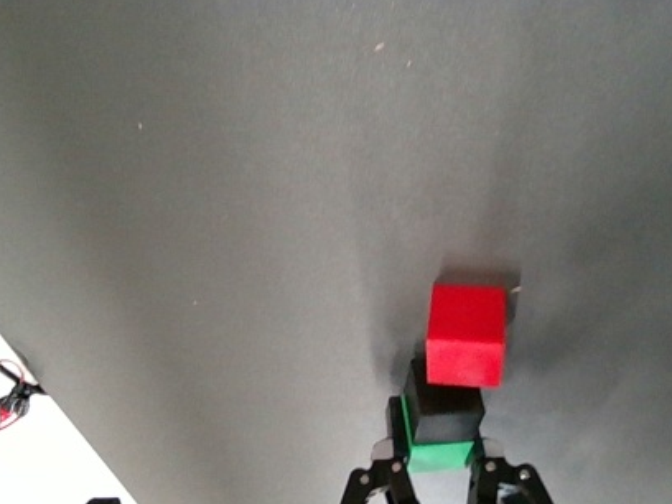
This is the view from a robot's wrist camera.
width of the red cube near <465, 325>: 3.4 cm
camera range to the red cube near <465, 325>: 28.9 cm
